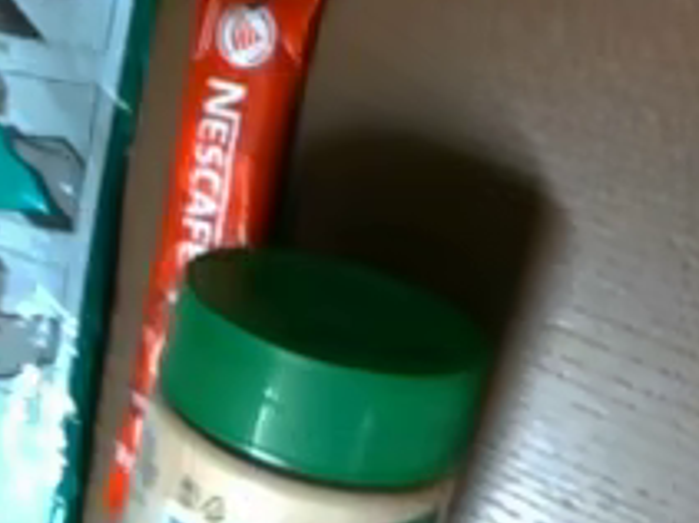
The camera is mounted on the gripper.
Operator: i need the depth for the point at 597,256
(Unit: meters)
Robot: 0.240 meters
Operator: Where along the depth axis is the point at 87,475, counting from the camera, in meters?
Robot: 0.298 meters
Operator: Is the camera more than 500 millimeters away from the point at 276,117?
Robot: no
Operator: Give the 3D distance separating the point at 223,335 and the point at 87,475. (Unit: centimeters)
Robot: 11.5 centimeters
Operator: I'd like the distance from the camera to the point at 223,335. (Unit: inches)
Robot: 8.0 inches
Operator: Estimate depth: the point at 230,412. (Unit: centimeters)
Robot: 20.4 centimeters
